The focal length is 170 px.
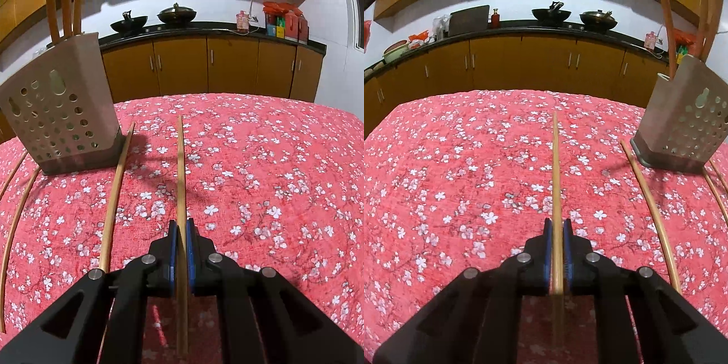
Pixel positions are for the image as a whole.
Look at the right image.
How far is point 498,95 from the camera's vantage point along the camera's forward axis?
0.27m

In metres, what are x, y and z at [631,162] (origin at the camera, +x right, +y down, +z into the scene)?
(0.102, -0.023, 0.186)

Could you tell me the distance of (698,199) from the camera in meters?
0.16

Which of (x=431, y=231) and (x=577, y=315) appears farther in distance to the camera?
(x=431, y=231)

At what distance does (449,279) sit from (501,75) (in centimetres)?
133.3

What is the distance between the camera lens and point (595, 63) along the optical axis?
1013 mm

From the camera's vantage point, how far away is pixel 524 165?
0.560 ft

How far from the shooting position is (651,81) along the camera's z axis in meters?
1.06

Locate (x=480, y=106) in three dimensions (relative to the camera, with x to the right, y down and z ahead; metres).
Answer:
(-0.107, -0.121, 0.246)

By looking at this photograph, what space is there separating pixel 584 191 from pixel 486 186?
9.0cm

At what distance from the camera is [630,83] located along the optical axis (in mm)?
1114

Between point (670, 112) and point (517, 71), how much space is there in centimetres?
123.5

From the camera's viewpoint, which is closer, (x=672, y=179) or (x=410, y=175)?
(x=410, y=175)

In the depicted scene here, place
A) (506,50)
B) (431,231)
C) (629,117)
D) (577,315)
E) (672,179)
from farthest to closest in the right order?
(506,50), (629,117), (672,179), (431,231), (577,315)

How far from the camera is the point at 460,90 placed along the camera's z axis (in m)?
1.12

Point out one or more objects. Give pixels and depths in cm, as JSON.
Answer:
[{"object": "table", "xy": [445, 167], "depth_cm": 16.2}, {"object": "bamboo chopstick", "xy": [556, 167], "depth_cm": 16.6}, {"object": "perforated grey utensil holder", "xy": [690, 123], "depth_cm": 13.0}]

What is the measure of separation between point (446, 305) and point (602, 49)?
1.39 metres

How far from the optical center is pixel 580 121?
0.23m
